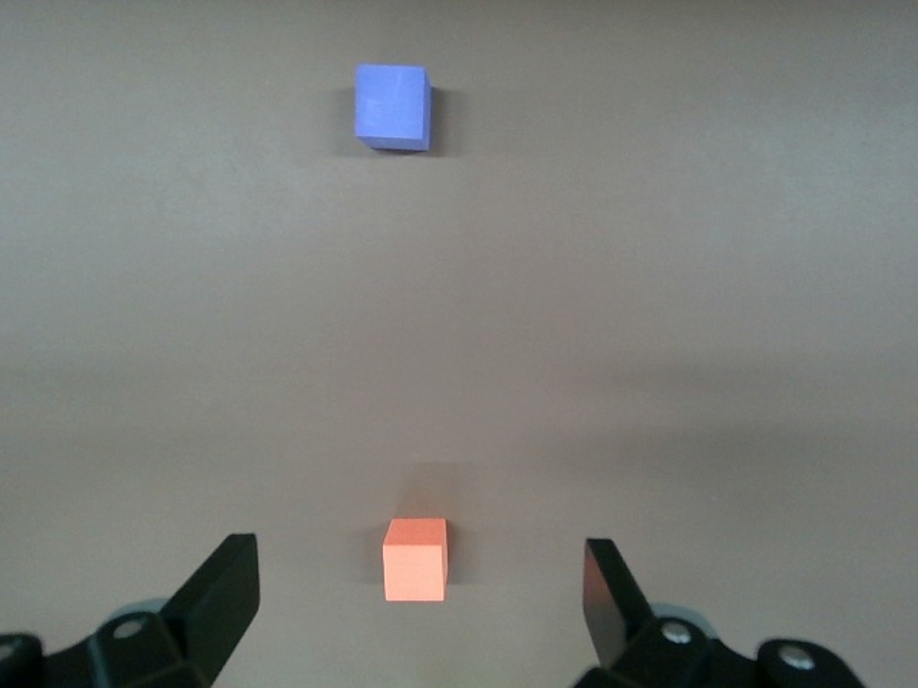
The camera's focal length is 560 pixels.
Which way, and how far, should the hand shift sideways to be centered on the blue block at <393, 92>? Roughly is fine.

0.05 m left or so.

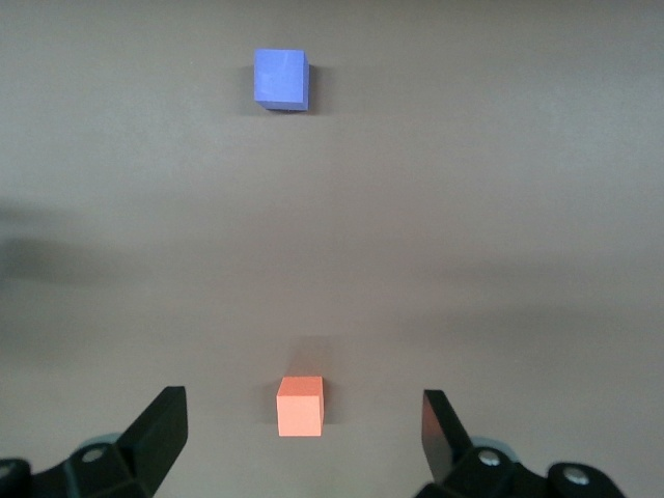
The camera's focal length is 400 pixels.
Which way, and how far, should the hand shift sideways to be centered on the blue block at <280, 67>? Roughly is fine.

0.05 m left or so.

